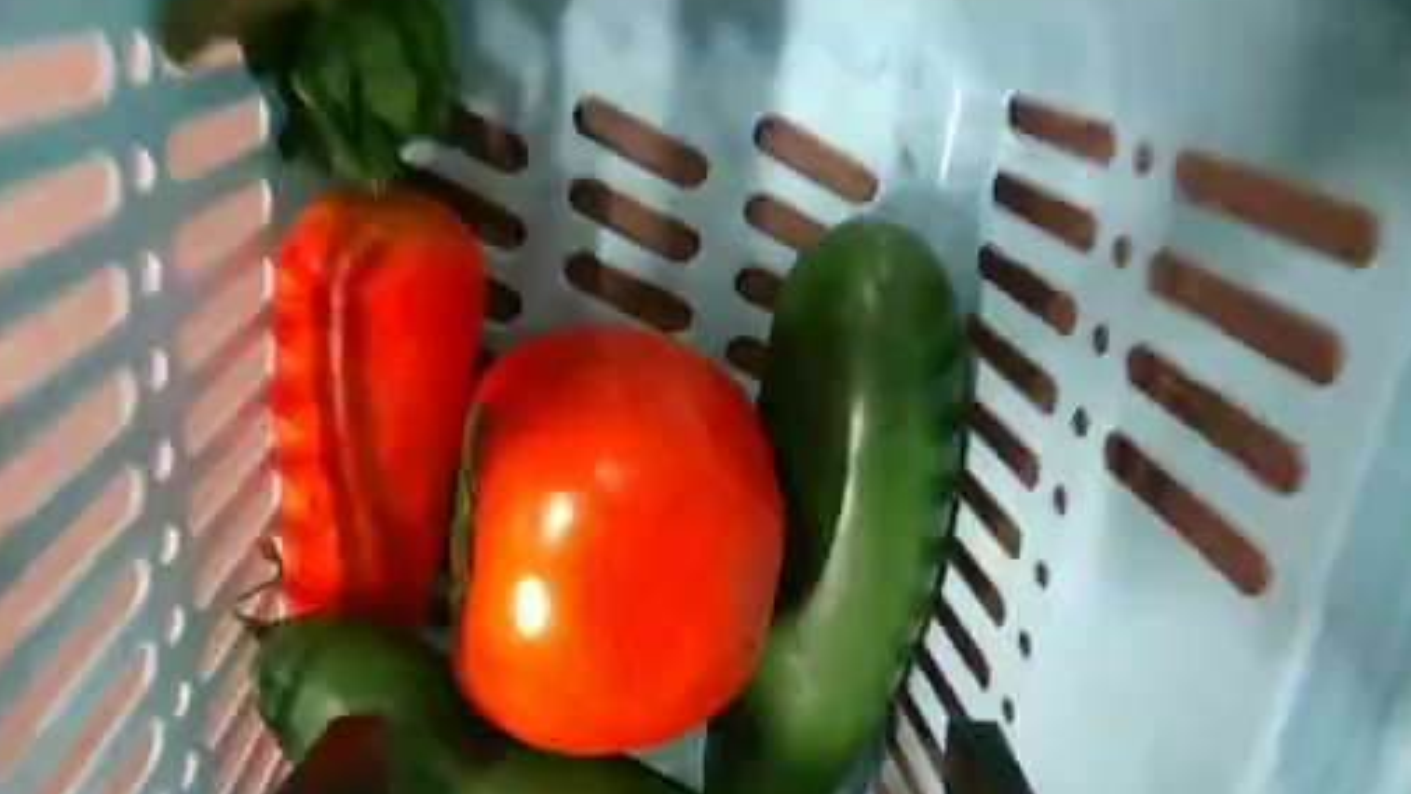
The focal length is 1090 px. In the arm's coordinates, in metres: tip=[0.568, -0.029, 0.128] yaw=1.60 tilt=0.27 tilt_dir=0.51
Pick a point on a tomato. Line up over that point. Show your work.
Tomato: pixel (627, 513)
Going straight down, the gripper lands at: (652, 562)
Gap right in the picture ≈ -0.005 m
Gap up in the picture ≈ 0.009 m
Picture right, in the arm's axes = (cos(yaw), sin(yaw)) = (cos(1.60), sin(1.60)) = (-0.029, 1.000)
Picture up, in the arm's axes = (-sin(yaw), cos(yaw)) = (-1.000, -0.029)
Move = gap right · picture right + gap up · picture up = -0.005 · (-0.029, 1.000) + 0.009 · (-1.000, -0.029) = (-0.009, -0.005) m
Goal = tip + move = (0.568, -0.029) + (-0.009, -0.005) = (0.559, -0.034) m
Length of the move = √((-0.009)² + (-0.005)²) = 0.010 m
Lined up before the move (within 0.02 m)? 0.010 < 0.02, so yes
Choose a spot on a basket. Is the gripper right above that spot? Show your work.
Basket: pixel (1216, 37)
Going straight down, the gripper lands at: (652, 562)
Gap right in the picture ≈ 0.086 m
Gap up in the picture ≈ 0.094 m
Picture right, in the arm's axes = (cos(yaw), sin(yaw)) = (cos(1.60), sin(1.60)) = (-0.029, 1.000)
Picture up, in the arm's axes = (-sin(yaw), cos(yaw)) = (-1.000, -0.029)
Move = gap right · picture right + gap up · picture up = 0.086 · (-0.029, 1.000) + 0.094 · (-1.000, -0.029) = (-0.096, 0.083) m
Goal = tip + move = (0.568, -0.029) + (-0.096, 0.083) = (0.472, 0.054) m
Length of the move = √((-0.096)² + 0.083²) = 0.127 m
Lined up (within 0.02 m)? 0.127 ≥ 0.02, so no
